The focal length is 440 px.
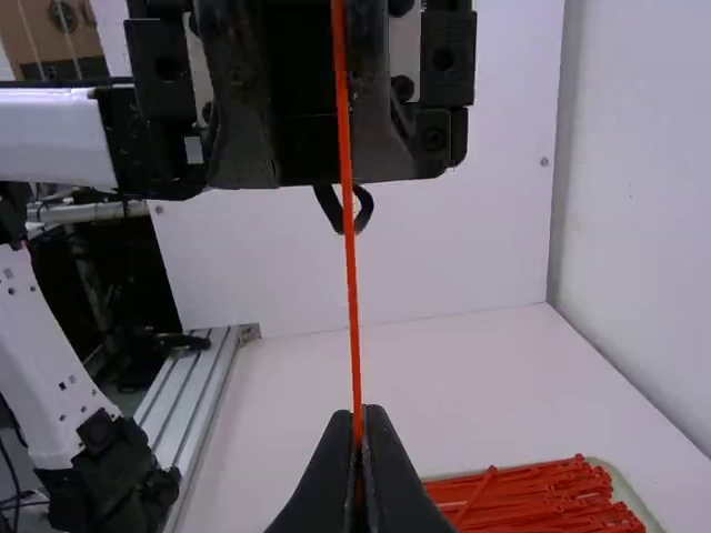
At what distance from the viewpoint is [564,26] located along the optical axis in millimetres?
751

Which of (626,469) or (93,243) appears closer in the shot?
(626,469)

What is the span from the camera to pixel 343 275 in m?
0.889

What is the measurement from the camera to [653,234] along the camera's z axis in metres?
0.639

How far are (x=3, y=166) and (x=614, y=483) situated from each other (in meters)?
0.671

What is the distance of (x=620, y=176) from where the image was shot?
2.292 ft

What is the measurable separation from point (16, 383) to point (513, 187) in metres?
0.810

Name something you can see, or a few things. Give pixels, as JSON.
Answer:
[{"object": "cable tie", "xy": [350, 222]}]

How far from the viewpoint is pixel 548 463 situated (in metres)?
0.549

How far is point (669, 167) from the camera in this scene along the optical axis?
1.962 feet

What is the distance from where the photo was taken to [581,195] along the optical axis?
81.2 centimetres

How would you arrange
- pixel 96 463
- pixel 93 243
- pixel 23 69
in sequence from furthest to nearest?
pixel 23 69
pixel 93 243
pixel 96 463

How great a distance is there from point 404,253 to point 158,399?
51.8cm

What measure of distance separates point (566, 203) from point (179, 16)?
34.72 inches

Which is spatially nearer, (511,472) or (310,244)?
(511,472)

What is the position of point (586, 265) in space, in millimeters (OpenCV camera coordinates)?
(434, -11, 821)

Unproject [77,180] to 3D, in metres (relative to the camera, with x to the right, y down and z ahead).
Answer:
(-0.161, -0.053, 0.248)

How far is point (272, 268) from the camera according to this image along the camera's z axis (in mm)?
872
